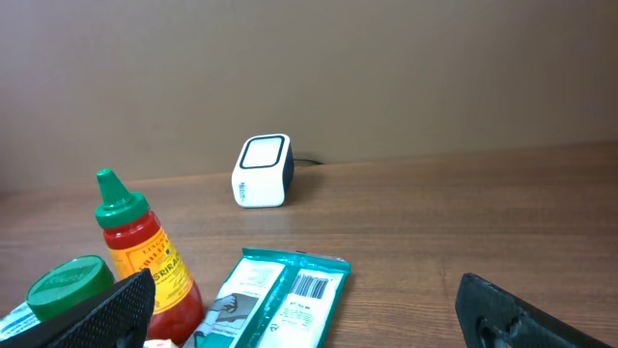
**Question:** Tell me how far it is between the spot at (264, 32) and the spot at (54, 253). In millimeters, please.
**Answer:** approx 508 mm

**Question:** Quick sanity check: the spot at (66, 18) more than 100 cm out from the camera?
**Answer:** No

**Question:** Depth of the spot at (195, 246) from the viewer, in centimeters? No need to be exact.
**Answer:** Its depth is about 46 cm.

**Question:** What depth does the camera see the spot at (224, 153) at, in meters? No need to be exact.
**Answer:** I'd say 0.68 m.

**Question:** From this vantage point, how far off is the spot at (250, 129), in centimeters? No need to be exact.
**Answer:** 64 cm, roughly.

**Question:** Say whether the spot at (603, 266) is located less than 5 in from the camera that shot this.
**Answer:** No

